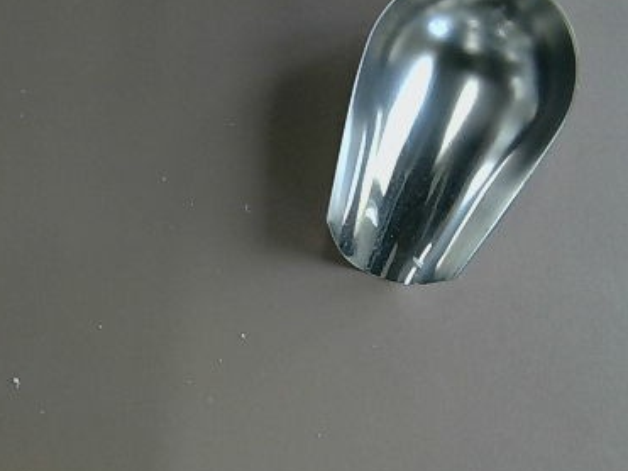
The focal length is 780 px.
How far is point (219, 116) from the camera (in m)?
0.396
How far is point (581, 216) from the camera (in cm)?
39.7
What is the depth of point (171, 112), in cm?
39.6
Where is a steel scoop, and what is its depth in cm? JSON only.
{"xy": [464, 87], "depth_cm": 37.7}
